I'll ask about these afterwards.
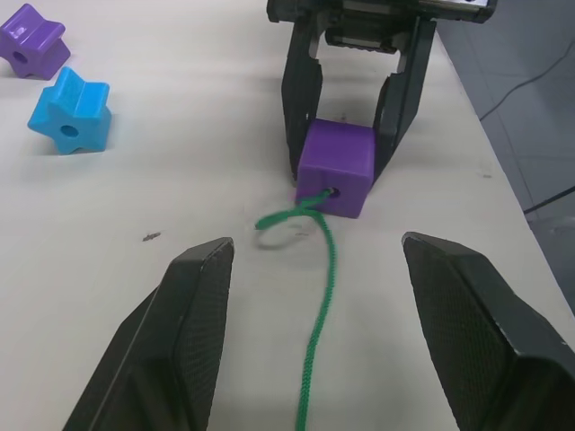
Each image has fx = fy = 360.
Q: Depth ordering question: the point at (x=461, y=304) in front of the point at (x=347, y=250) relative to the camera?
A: Yep
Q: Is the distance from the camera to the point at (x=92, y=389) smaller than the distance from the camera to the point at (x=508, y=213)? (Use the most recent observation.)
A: Yep
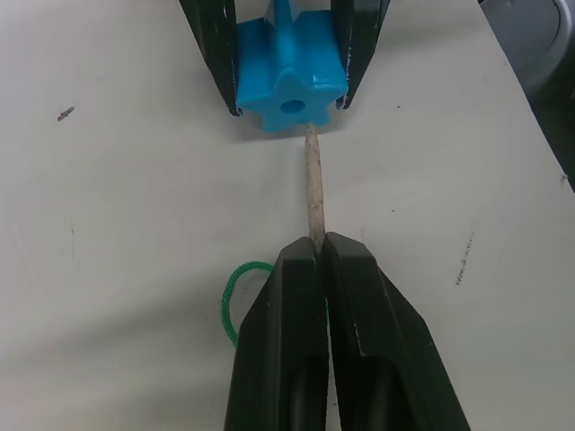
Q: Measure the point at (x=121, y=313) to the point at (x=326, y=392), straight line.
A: 86mm
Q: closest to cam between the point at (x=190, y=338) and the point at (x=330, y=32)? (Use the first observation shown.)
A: The point at (x=190, y=338)
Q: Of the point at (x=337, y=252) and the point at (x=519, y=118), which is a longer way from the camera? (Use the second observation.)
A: The point at (x=519, y=118)
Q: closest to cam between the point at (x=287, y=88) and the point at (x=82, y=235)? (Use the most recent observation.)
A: The point at (x=287, y=88)
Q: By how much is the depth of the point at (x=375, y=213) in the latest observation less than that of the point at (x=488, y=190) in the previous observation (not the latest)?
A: 46mm
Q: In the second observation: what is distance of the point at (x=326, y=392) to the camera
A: 62mm
